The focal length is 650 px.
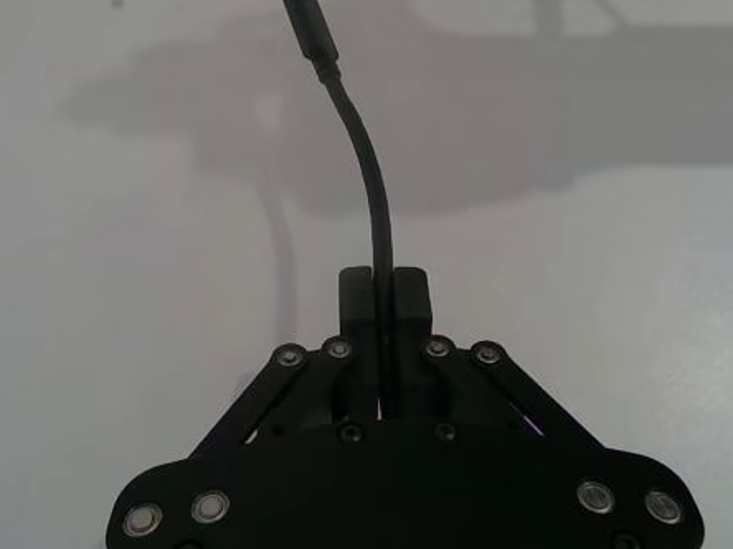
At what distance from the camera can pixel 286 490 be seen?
106 mm

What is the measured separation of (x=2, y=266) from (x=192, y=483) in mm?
174

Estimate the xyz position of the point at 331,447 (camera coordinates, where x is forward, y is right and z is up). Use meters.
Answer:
(0.114, -0.006, -0.030)

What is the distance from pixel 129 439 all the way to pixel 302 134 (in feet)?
0.417

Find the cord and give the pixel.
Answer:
(372, 182)

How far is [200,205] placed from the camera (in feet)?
0.798

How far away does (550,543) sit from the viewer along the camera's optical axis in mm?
97

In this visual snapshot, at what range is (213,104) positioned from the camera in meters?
0.261

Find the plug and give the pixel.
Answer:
(304, 10)

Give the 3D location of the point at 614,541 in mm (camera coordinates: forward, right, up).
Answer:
(99, 37, -40)

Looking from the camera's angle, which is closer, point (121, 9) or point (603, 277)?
point (603, 277)

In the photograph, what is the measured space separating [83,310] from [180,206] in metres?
0.051

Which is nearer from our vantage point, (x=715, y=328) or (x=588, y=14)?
(x=715, y=328)

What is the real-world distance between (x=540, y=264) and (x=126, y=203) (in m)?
0.155

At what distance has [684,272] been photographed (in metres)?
0.221

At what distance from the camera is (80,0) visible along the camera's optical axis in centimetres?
28.9

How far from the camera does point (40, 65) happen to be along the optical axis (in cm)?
27.4

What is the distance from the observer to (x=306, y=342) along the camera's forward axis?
22.1 cm
